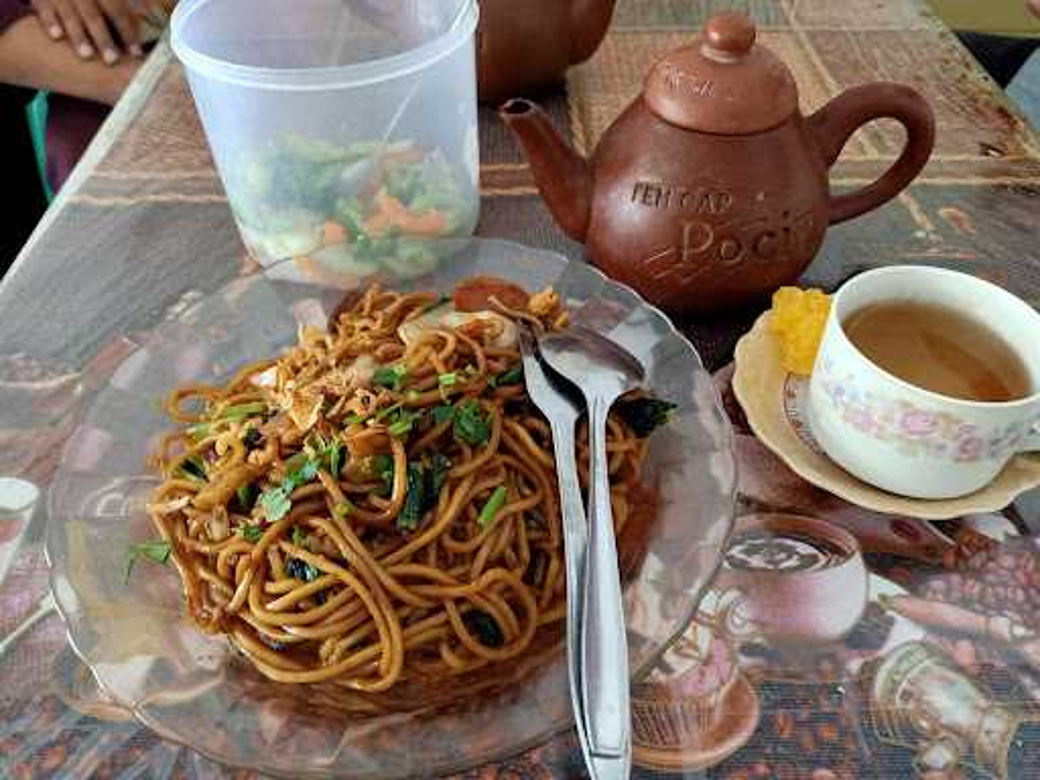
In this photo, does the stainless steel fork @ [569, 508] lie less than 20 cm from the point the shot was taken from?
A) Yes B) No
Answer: B
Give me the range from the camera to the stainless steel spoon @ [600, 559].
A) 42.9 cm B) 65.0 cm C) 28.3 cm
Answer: A
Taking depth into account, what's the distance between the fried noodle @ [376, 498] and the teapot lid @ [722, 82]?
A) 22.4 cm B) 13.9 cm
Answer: A
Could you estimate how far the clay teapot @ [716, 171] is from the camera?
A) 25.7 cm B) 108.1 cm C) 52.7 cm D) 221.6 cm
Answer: C
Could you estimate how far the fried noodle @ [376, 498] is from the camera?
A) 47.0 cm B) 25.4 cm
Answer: A
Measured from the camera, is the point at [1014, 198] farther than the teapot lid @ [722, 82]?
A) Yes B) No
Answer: A
